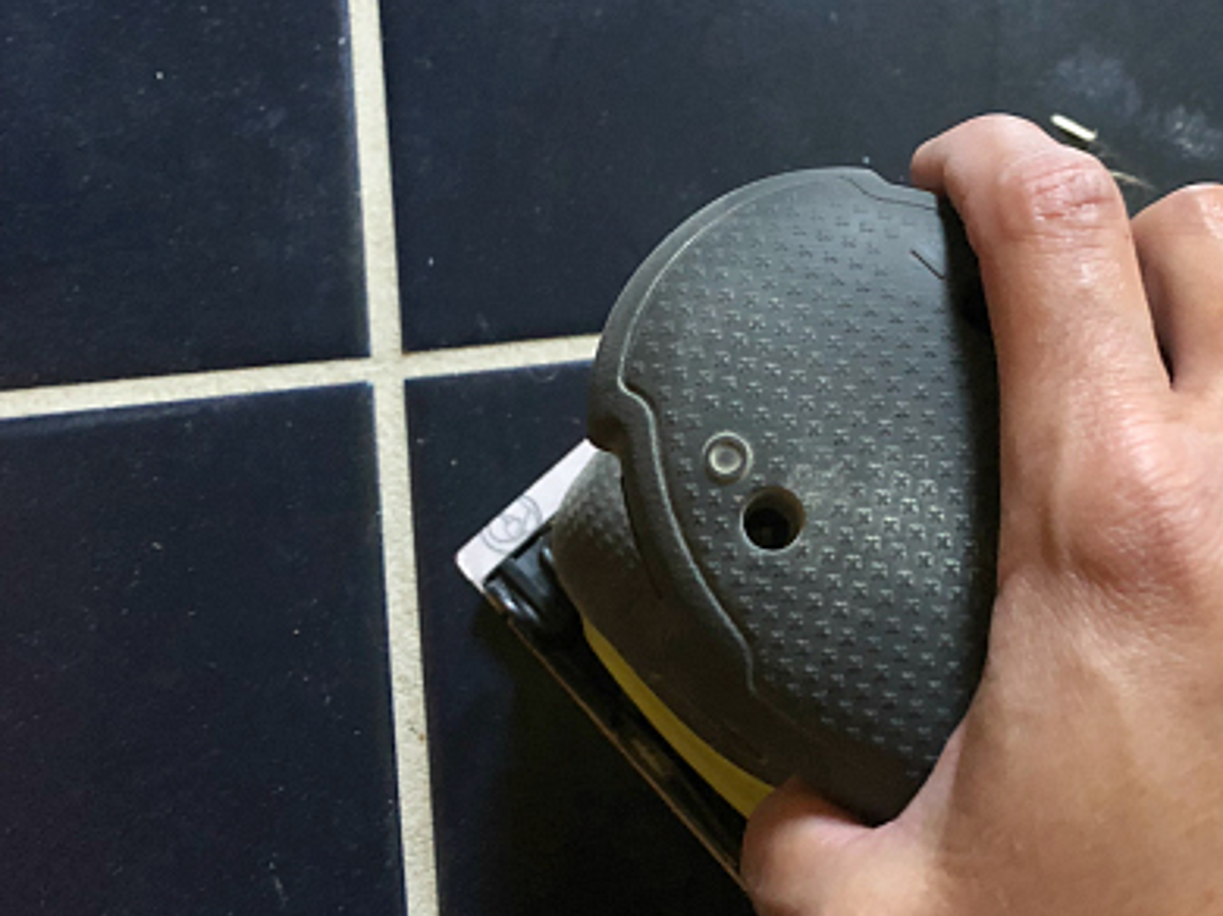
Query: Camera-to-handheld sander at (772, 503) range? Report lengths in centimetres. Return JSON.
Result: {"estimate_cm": 35.1}
